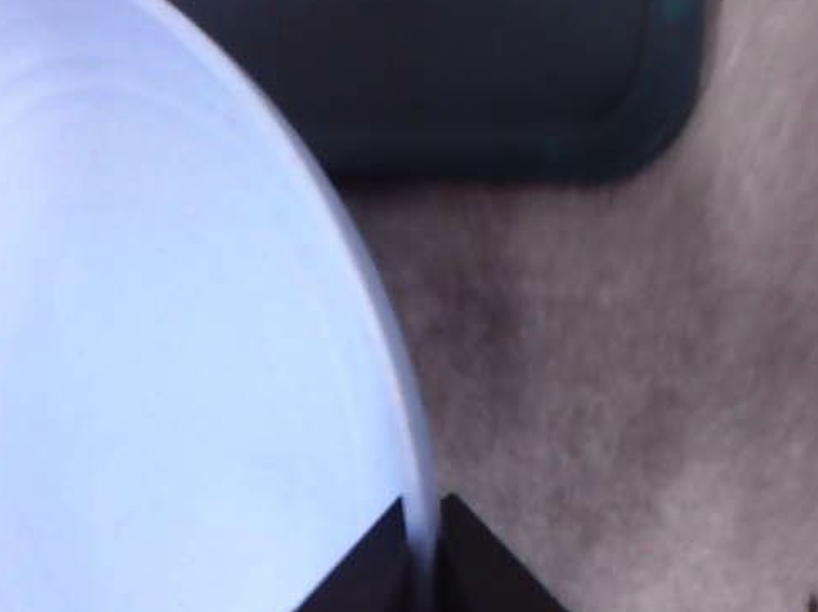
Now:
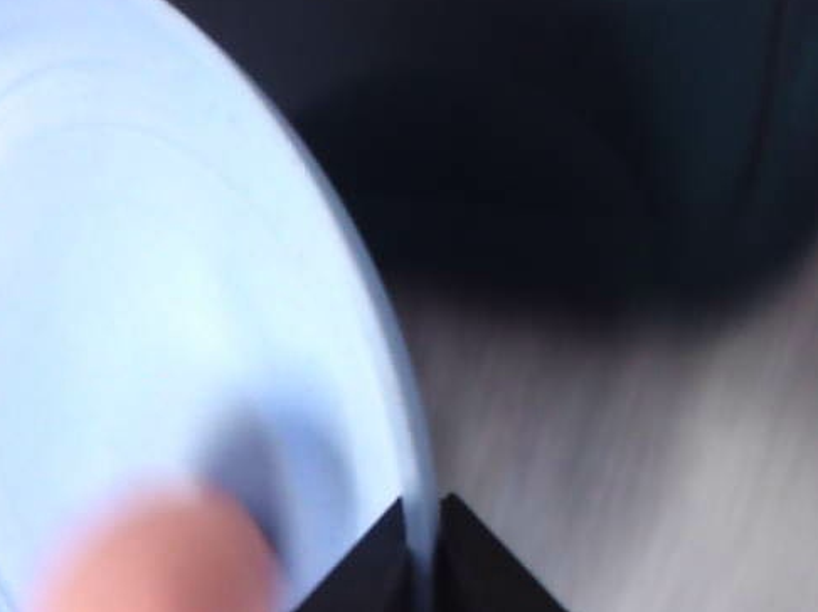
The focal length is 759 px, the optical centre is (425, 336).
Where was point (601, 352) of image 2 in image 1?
[530, 221]
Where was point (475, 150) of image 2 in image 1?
[437, 68]
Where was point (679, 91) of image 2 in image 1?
[593, 15]
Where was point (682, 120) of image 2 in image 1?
[595, 34]
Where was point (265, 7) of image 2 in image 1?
out of view
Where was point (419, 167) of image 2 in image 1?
[390, 84]
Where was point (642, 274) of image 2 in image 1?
[564, 148]
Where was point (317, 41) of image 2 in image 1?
out of view
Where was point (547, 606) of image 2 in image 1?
on the gripper
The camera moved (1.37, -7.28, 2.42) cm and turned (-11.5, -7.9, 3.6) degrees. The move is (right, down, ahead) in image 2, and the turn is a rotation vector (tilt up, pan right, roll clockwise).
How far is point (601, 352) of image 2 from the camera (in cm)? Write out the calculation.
Match in image 1: (530, 221)
Lens distortion: small
With the camera's turn undone = (530, 221) rotated by (11.5, 7.9, -3.6) degrees = (635, 41)
Parallax in y = 41 − 352 = -311 px
Pixels from centre = 41 − 336 = -295 px
Depth = (focal length × move down − pixels from centre × move ahead) / parallax = (759 × (-7.28) − (-295) × 2.42) / (-311) = (-5525.52 − (-713.9)) / (-311) = -4811.62 / (-311) = 15.5 cm
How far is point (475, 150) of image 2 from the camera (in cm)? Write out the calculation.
Match in image 1: (437, 68)
Lens distortion: small
With the camera's turn undone = (437, 68) rotated by (11.5, 7.9, -3.6) degrees = (525, -127)
Parallax in y = -127 − 150 = -277 px
Pixels from centre = -127 − 336 = -463 px
Depth = (focal length × move down − pixels from centre × move ahead) / parallax = (759 × (-7.28) − (-463) × 2.42) / (-277) = (-5525.52 − (-1120.46)) / (-277) = -4405.06 / (-277) = 15.9 cm
